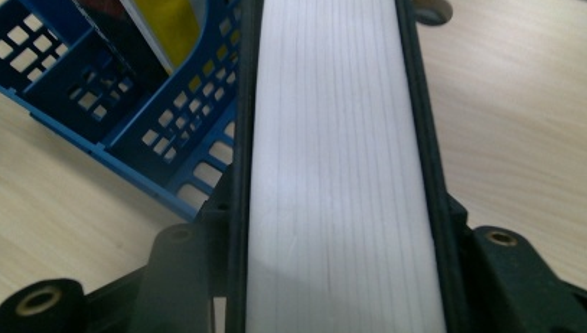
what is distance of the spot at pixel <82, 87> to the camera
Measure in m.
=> Looks like 0.249m.
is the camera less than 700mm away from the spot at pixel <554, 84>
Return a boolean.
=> True
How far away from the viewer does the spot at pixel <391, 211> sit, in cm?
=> Somewhere near 7.1cm.
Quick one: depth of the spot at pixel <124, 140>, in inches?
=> Estimated at 8.0in.
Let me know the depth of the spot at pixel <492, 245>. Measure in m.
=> Roughly 0.071m.
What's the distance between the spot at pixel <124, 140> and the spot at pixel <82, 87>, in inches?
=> Around 3.5in, point to point.
